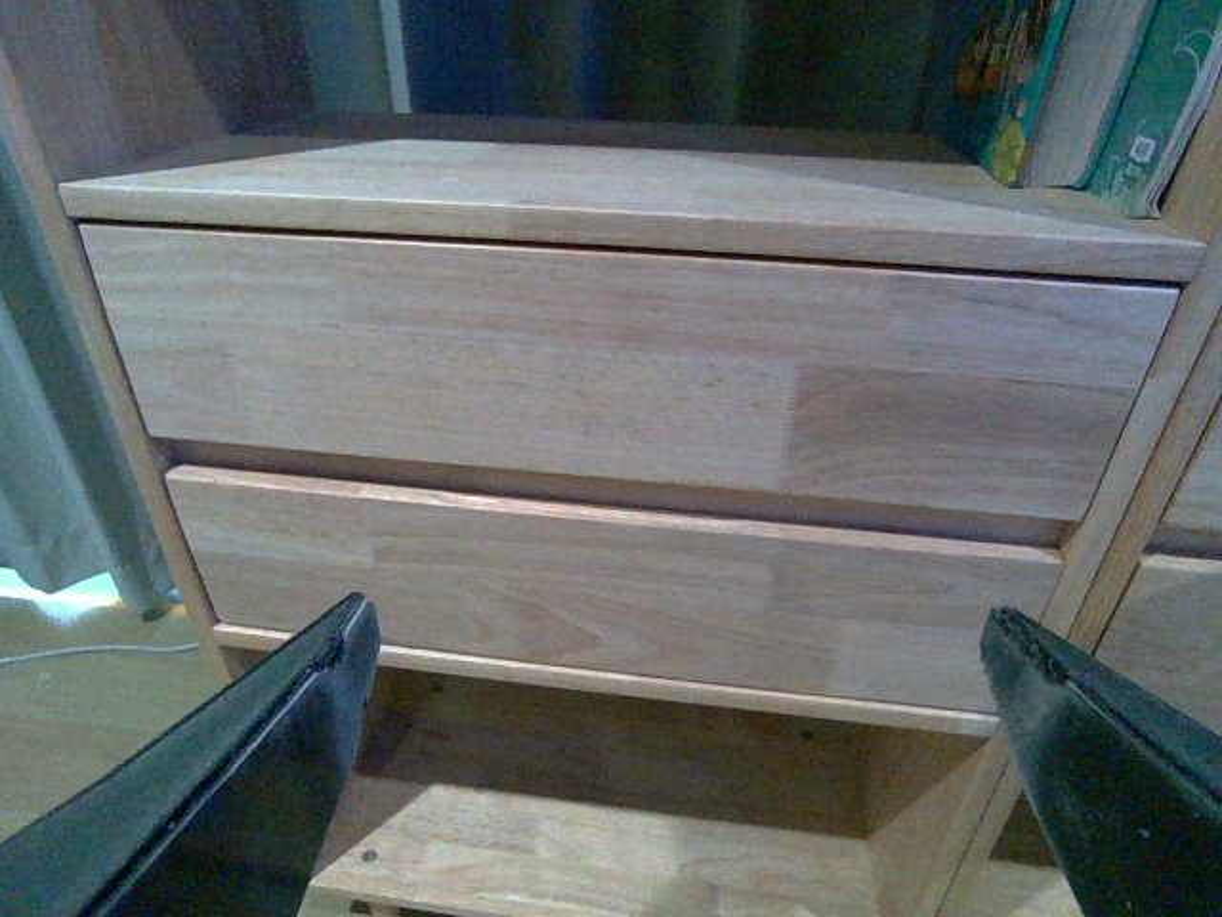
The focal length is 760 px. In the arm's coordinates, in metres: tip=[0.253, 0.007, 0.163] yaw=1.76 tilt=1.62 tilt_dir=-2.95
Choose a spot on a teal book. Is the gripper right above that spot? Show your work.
Teal book: pixel (1177, 67)
Spot straight below the gripper: (666, 747)
Offset right in the image ≈ 0.250 m
Offset up in the image ≈ 0.313 m
Image right, in the arm's axes = (cos(yaw), sin(yaw)) = (cos(1.76), sin(1.76)) = (-0.188, 0.982)
Image up, in the arm's axes = (-sin(yaw), cos(yaw)) = (-0.982, -0.188)
Move = offset right · image right + offset up · image up = 0.250 · (-0.188, 0.982) + 0.313 · (-0.982, -0.188) = (-0.354, 0.187) m
Goal = tip + move = (0.253, 0.007) + (-0.354, 0.187) = (-0.101, 0.194) m
Length of the move = √((-0.354)² + 0.187²) = 0.400 m
Lined up (within 0.02 m)? 0.400 ≥ 0.02, so no
